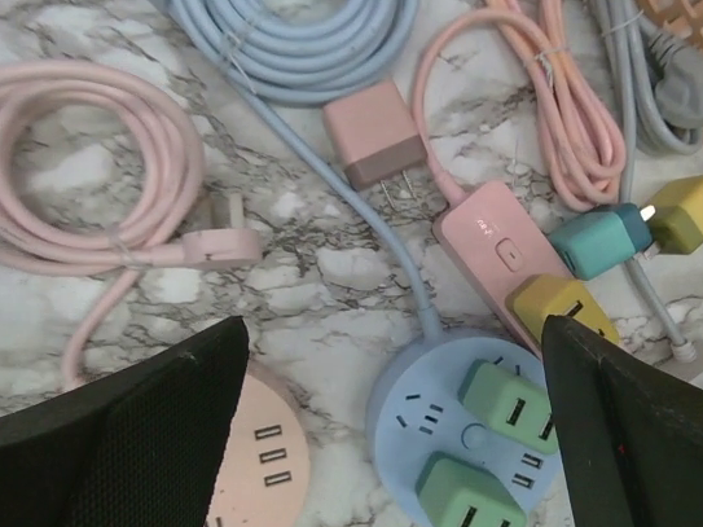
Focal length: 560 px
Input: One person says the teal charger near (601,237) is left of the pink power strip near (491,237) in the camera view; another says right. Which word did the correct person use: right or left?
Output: right
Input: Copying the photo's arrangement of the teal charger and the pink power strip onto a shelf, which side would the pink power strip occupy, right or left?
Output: left
